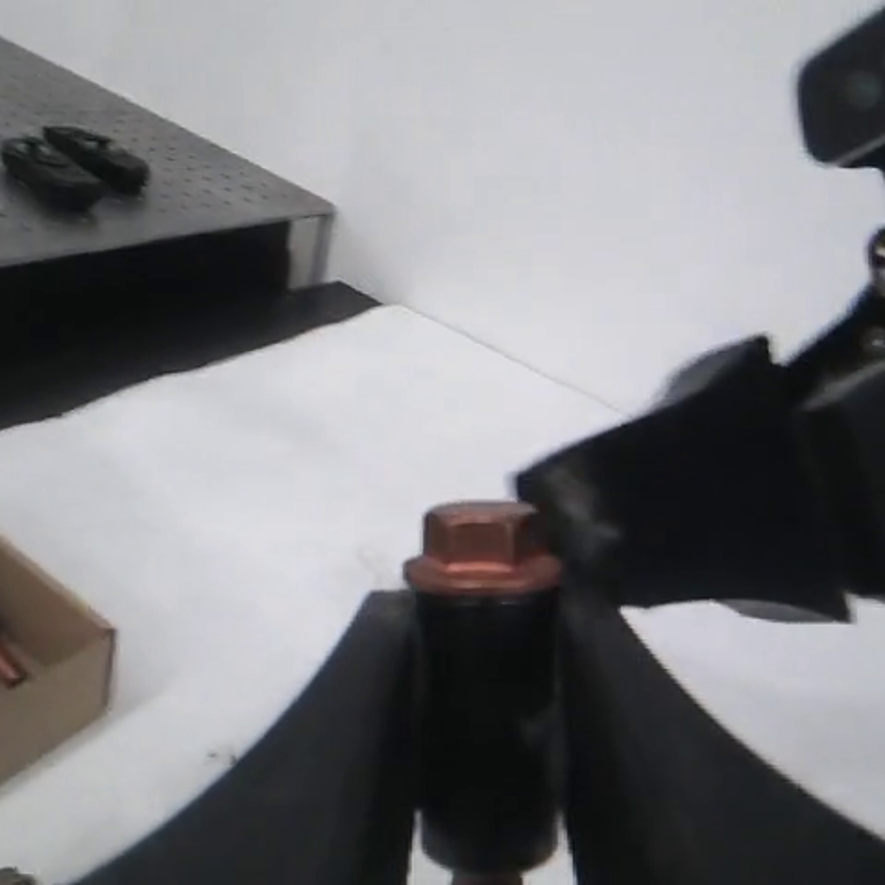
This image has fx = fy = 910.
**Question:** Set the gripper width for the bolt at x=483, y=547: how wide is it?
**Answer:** about 16 mm

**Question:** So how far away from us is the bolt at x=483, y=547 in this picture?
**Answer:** about 111 mm

